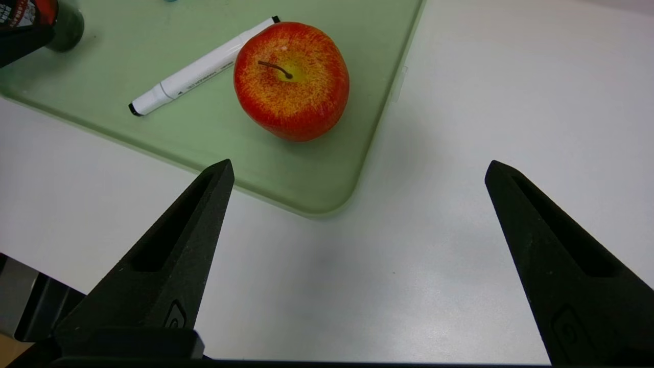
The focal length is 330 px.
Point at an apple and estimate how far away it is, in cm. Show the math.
Pixel: (292, 77)
Edges: (260, 32), (325, 132)
Span in the image = √((325 − 260)² + (132 − 32)²) = 119 px
Actual span ≈ 7.6 cm
Depth = focal length × actual span ÷ span in the image = 330 × 7.6 ÷ 119 = 21.1 cm
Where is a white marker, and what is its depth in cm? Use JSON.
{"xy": [218, 59], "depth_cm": 27.8}
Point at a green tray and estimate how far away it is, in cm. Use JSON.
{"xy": [148, 36], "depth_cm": 30.6}
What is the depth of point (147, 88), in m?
0.303
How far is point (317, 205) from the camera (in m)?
0.269
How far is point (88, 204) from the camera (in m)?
0.307
